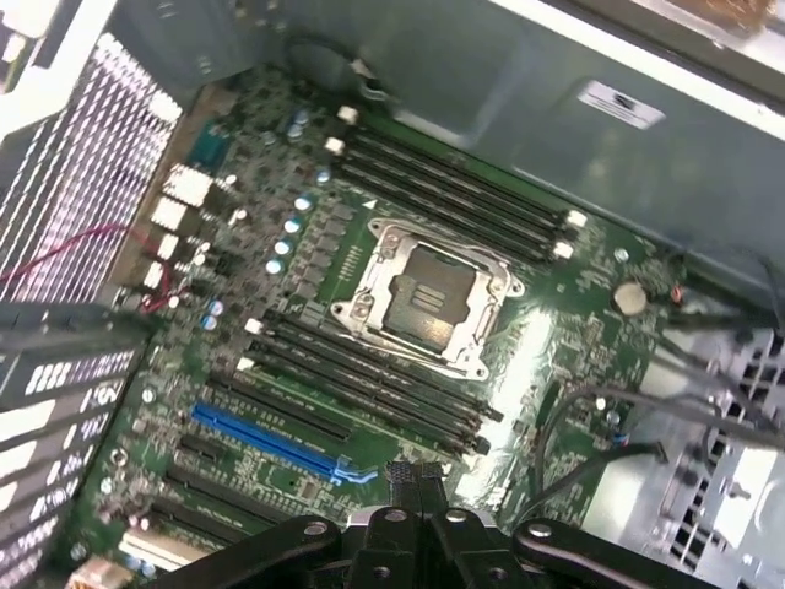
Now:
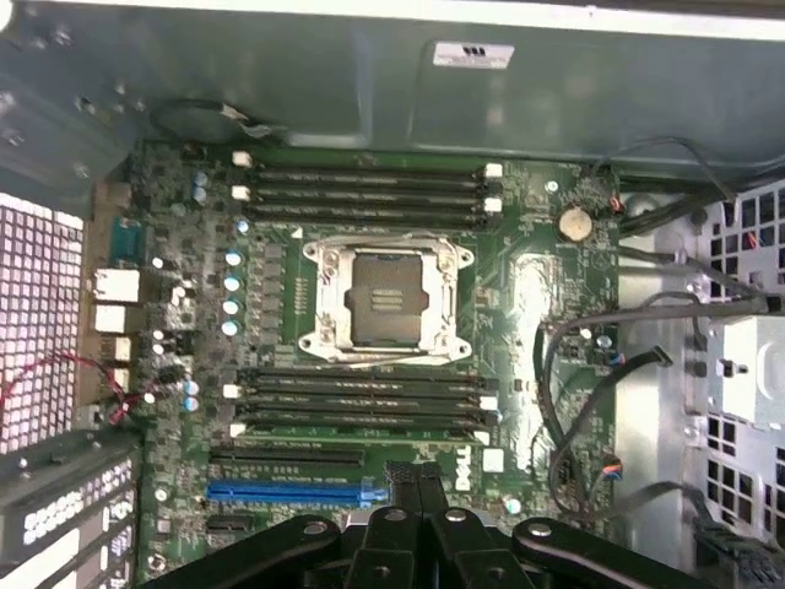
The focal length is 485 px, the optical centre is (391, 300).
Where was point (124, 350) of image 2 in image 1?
[168, 248]
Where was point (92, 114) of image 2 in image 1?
[238, 18]
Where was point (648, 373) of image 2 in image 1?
[641, 463]
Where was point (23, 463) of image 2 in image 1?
[45, 316]
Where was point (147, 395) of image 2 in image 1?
[173, 299]
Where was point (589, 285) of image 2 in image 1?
[620, 359]
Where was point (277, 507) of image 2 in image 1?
[251, 450]
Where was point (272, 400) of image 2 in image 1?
[285, 349]
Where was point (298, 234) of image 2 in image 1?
[370, 205]
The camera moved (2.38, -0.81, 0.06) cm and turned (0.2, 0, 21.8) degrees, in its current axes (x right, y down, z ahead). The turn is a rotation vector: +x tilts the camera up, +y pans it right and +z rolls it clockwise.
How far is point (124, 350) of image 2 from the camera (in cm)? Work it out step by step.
In image 1: (168, 248)
Lens distortion: small
Corrected for the turn = (168, 248) rotated by (-0.2, 0, -21.8) degrees = (165, 336)
Disparity in x = 165 - 124 = 41 px
Pixels from centre = 165 - 391 = -226 px
Depth = (focal length * move right - pixels from centre * move ahead) / disparity = (485 * 2.38 - (-226) * 0.06) / 41 = (1154.3 - (-13.56)) / 41 = 1167.86 / 41 = 28.5 cm
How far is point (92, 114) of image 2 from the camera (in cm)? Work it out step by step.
In image 1: (238, 18)
Lens distortion: small
Corrected for the turn = (238, 18) rotated by (-0.2, 0, -21.8) degrees = (145, 97)
Disparity in x = 145 - 92 = 53 px
Pixels from centre = 145 - 391 = -246 px
Depth = (focal length * move right - pixels from centre * move ahead) / disparity = (485 * 2.38 - (-246) * 0.06) / 53 = (1154.3 - (-14.76)) / 53 = 1169.06 / 53 = 22.1 cm
